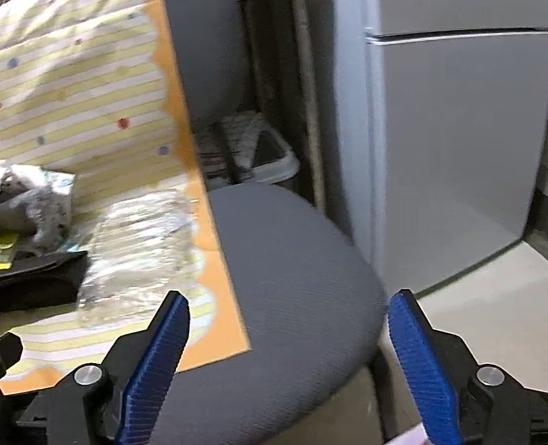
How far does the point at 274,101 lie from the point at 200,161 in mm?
523

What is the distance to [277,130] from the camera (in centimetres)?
96.3

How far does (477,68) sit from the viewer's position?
0.59m

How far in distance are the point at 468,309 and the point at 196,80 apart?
2.553ft

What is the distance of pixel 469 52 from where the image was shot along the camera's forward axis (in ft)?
1.86

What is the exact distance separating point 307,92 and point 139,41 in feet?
1.10

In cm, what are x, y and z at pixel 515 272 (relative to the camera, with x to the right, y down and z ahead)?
(64.7, 14.3, 88.7)

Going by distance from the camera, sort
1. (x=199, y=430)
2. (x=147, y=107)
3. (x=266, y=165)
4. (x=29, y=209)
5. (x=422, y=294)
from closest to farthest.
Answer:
(x=199, y=430) < (x=29, y=209) < (x=147, y=107) < (x=266, y=165) < (x=422, y=294)

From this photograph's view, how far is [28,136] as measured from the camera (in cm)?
45.1

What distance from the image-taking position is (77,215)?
52.6 centimetres

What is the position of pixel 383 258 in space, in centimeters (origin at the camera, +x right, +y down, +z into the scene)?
(22.4, 7.6, 76.9)

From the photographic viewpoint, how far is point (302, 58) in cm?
64.8

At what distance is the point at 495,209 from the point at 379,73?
0.52 meters

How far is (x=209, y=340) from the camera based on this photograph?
31.0cm

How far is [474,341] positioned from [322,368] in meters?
0.65

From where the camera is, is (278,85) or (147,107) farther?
(278,85)

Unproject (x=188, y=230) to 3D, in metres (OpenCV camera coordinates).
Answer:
(-0.104, 0.010, 0.461)

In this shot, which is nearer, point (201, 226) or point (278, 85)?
point (201, 226)

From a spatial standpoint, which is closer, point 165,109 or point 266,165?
point 165,109

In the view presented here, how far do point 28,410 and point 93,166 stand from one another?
0.50m

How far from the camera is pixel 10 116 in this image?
0.43 metres

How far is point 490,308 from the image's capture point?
81.8 cm

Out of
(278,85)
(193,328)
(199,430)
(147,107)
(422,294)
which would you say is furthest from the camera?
(278,85)
